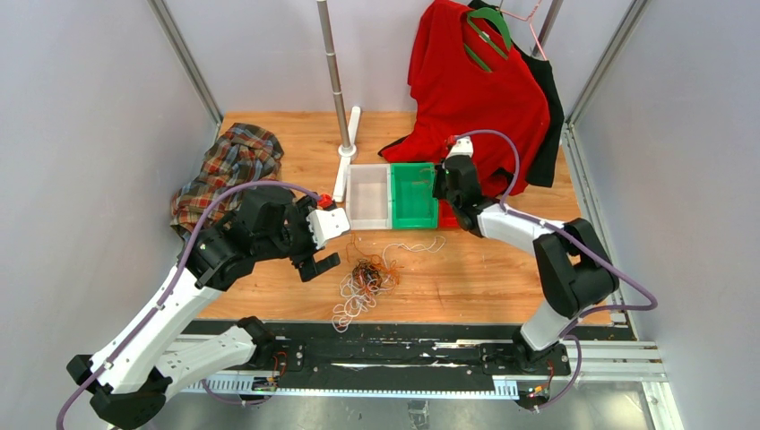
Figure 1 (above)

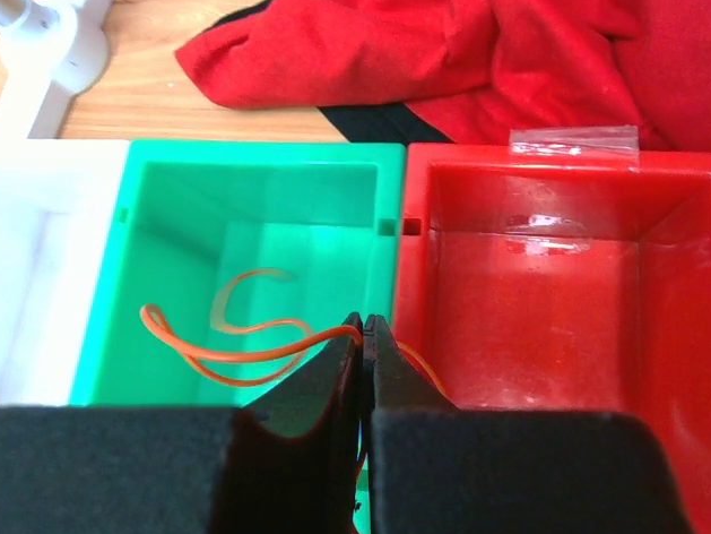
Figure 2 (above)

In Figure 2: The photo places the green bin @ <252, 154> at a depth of 202 mm.
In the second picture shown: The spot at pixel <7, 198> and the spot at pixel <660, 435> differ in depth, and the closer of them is the spot at pixel <660, 435>.
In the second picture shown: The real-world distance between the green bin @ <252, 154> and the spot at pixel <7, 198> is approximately 171 mm.
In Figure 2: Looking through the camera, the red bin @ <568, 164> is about 174 mm away.
